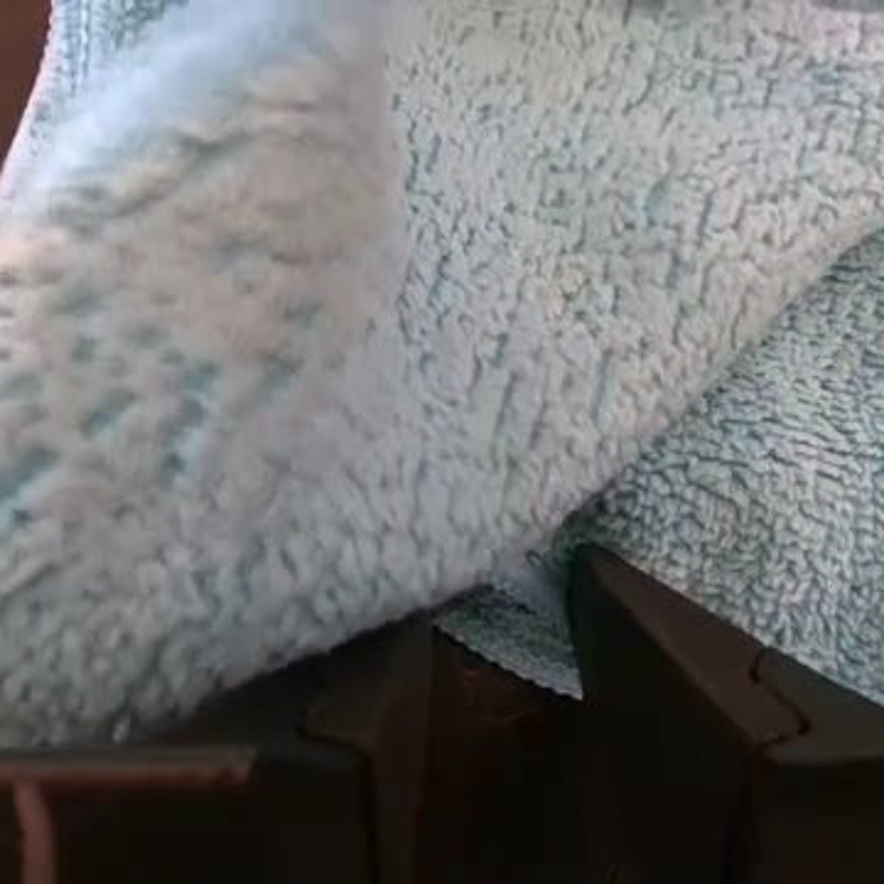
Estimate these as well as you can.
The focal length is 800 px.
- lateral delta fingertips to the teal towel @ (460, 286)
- left by 0.7 centimeters
